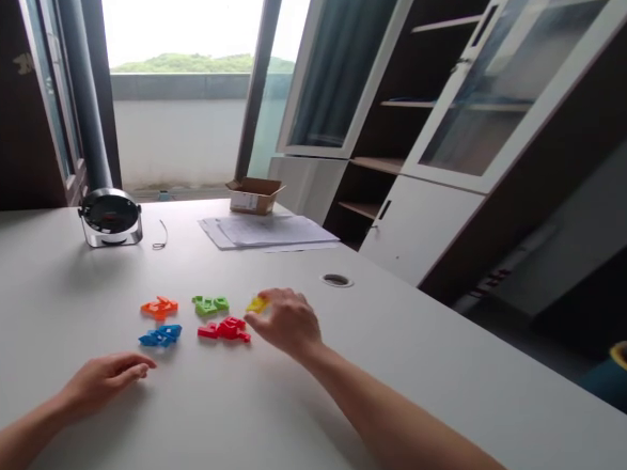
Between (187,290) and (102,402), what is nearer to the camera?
(102,402)

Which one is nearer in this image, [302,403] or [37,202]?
[302,403]

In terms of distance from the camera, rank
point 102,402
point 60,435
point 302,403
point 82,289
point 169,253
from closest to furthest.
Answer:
point 60,435 → point 102,402 → point 302,403 → point 82,289 → point 169,253

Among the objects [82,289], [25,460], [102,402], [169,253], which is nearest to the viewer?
[25,460]

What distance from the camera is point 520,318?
2182 millimetres

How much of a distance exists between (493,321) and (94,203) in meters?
2.121

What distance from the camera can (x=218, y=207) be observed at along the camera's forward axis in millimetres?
1154

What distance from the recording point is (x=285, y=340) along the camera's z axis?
0.457 meters

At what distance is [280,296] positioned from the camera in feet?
1.712

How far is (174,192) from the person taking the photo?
119.58 inches

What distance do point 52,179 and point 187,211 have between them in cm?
45.9

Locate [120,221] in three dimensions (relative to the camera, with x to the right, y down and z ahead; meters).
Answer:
(-0.441, -0.061, 0.737)

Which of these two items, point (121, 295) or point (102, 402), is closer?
point (102, 402)

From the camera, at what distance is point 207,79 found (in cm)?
281.0

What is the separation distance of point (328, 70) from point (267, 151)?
0.551m

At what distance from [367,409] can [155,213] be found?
0.904m

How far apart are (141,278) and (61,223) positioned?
459mm

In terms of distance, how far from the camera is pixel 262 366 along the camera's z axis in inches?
19.13

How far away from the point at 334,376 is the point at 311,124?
2.115 m

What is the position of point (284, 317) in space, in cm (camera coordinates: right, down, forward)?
(-3.2, 15.1, 48.0)

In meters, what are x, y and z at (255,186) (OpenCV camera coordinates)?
(-0.179, -0.207, 1.141)

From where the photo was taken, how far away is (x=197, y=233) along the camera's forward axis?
922 mm

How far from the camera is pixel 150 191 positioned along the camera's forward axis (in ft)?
10.027
